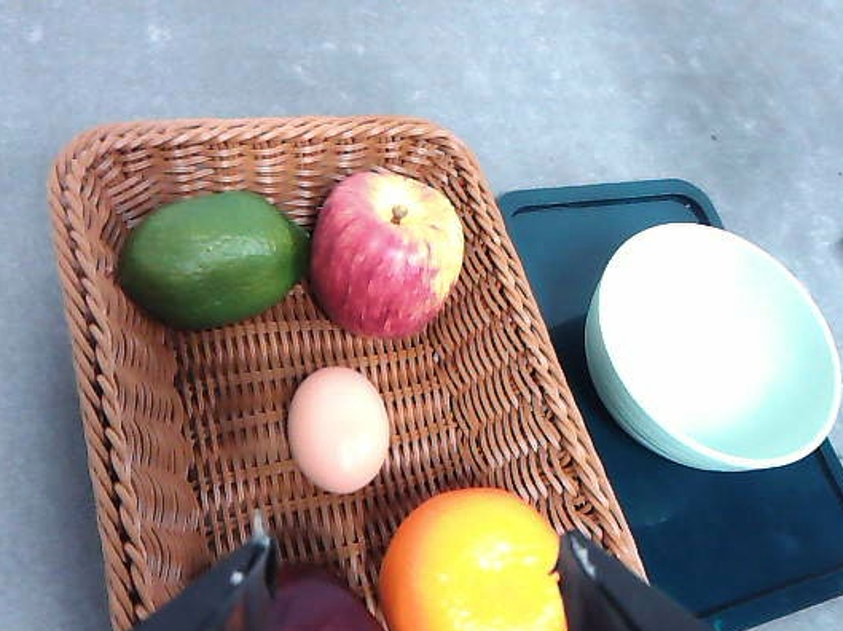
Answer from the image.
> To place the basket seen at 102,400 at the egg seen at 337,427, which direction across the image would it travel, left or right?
right
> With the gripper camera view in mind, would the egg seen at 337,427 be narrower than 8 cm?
yes
